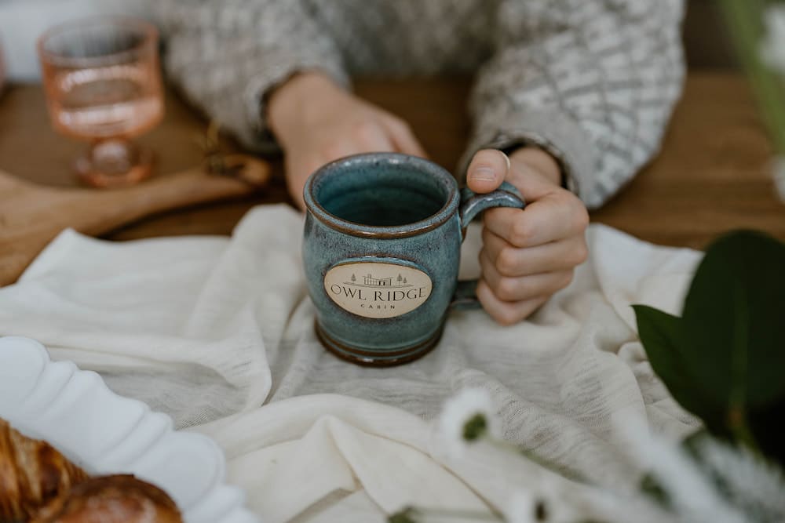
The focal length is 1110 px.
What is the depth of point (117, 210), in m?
0.743
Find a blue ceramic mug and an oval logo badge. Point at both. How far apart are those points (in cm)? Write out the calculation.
Blue ceramic mug: at (387, 253), depth ~ 57.2 cm
Oval logo badge: at (377, 288), depth ~ 58.3 cm
Gap in the image plane ~ 1.9 cm
Depth gap = 58.3 - 57.2 = 1.1 cm
Straight-line distance = sqrt(gap in the image plane**2 + depth gap**2) = sqrt(1.9**2 + 1.1**2) = 2.2 cm
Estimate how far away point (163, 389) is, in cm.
61.8
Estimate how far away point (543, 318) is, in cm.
67.5
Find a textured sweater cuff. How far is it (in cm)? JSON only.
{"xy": [543, 138], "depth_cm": 72.7}
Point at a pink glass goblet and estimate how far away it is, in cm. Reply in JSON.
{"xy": [104, 94], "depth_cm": 81.2}
